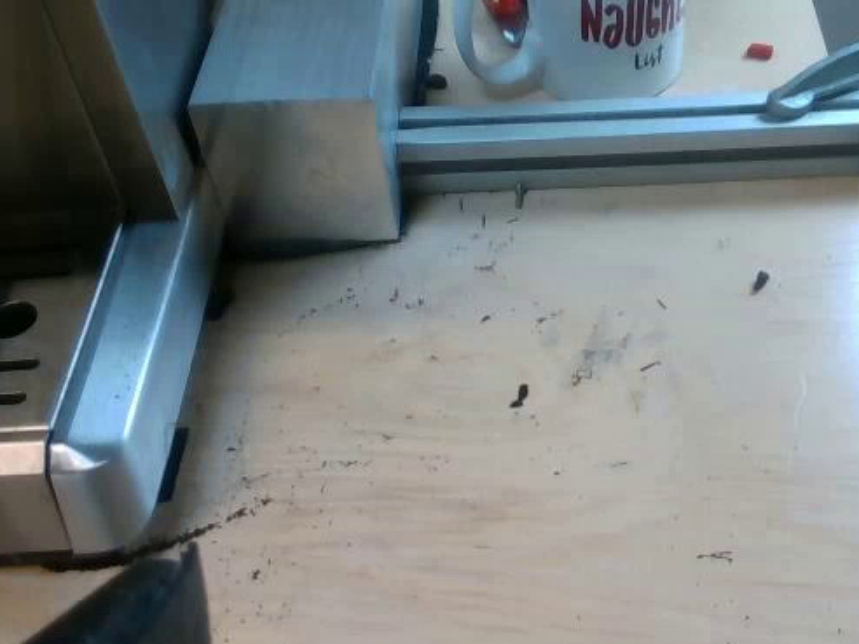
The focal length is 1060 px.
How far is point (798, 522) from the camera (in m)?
0.383
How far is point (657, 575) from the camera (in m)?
0.372
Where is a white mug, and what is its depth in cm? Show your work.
Location: (606, 27)
Edge pixels: (454, 21), (683, 21)
Apparent size = 683 - 454 = 229 px
Real size ≈ 11.4 cm
Distance = focal length · real size / apparent size = 1060 · 11.4 / 229 = 52.8 cm
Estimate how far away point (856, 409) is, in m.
0.415
